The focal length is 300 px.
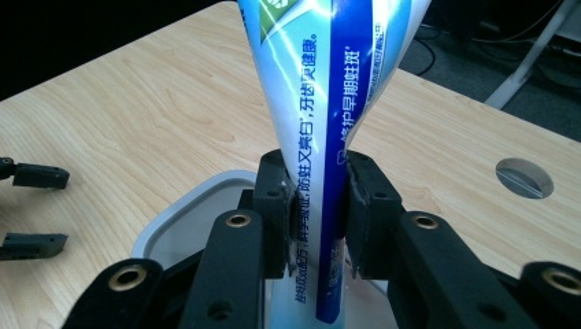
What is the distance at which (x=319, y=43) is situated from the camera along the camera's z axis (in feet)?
0.244

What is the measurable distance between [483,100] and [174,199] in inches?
58.02

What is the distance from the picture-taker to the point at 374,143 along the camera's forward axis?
324mm

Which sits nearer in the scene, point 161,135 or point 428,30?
point 161,135

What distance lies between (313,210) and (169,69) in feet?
1.320

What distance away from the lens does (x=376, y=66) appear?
7.7 centimetres

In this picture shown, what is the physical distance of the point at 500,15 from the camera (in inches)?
64.09

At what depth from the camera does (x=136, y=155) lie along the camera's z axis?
321 millimetres

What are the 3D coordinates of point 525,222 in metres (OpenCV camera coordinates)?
(0.209, 0.051, 0.261)

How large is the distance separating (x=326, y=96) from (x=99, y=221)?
279 mm

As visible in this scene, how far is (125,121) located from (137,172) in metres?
0.086

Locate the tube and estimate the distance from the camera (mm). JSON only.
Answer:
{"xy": [329, 137], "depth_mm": 83}

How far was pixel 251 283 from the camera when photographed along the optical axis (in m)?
0.054

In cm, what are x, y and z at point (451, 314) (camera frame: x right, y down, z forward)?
(2.7, 2.5, 4.9)

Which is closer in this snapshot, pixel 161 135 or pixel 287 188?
pixel 287 188

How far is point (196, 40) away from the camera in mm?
464

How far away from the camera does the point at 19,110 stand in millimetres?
373
